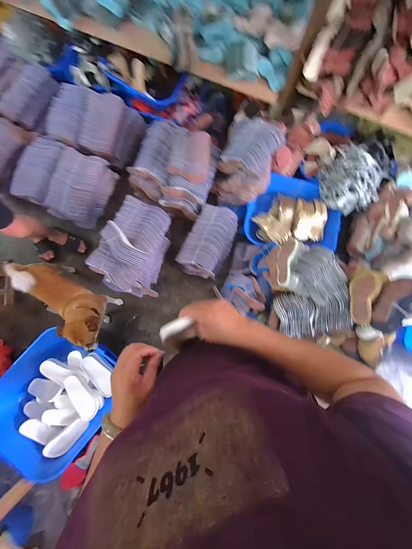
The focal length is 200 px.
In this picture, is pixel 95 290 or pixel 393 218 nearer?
pixel 393 218

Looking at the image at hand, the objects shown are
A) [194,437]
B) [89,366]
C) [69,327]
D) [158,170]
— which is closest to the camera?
[194,437]

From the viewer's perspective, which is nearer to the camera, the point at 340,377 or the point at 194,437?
the point at 194,437

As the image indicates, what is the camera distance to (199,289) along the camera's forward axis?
1.41m

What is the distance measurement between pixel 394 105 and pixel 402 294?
44.15 inches

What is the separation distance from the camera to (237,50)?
40.47 inches

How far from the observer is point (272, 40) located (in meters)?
1.00

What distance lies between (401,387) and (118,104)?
2.71 meters

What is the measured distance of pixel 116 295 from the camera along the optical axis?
1530 millimetres

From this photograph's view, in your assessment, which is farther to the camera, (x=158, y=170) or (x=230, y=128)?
(x=230, y=128)

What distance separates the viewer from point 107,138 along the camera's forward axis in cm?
143.1

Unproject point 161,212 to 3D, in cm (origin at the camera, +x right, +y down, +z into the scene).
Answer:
(-23.4, -32.6, 106.3)

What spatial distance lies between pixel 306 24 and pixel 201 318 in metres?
1.42

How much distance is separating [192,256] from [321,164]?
1072mm

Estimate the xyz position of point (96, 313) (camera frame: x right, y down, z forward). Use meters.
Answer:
(-0.549, 0.196, 1.015)

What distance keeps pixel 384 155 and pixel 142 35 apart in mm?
1730

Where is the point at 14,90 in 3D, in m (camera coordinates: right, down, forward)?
(-1.279, -1.233, 1.358)

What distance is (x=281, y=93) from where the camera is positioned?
1.18m

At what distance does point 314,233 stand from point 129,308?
1.37m

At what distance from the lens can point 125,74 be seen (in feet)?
4.42

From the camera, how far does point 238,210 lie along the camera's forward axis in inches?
53.83

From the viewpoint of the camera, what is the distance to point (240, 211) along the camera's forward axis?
1.36 m

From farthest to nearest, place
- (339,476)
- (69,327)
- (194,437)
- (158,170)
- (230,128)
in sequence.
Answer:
(230,128) > (158,170) > (69,327) > (194,437) > (339,476)
